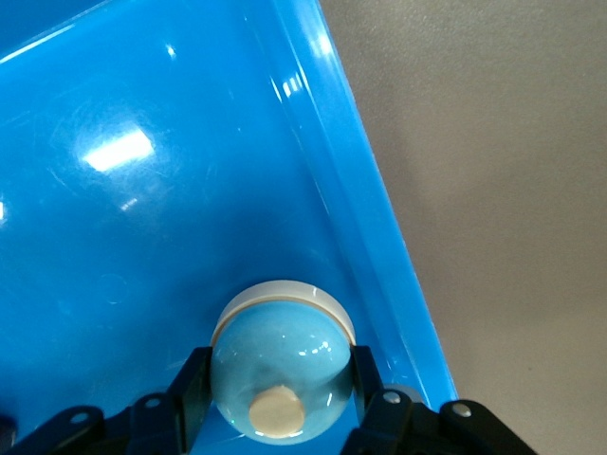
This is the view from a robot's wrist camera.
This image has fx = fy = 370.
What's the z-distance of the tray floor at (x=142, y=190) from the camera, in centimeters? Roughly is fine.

About 16 centimeters from the camera.

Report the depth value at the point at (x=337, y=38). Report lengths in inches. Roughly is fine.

The point at (x=337, y=38) sits about 6 inches away.

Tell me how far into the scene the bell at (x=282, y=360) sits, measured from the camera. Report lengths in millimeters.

Depth: 128 millimeters.

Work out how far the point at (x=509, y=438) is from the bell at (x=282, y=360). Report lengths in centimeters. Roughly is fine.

Roughly 7 centimeters.

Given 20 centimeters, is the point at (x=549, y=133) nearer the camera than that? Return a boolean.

true

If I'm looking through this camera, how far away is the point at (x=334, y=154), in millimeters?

Estimated at 129 millimeters.

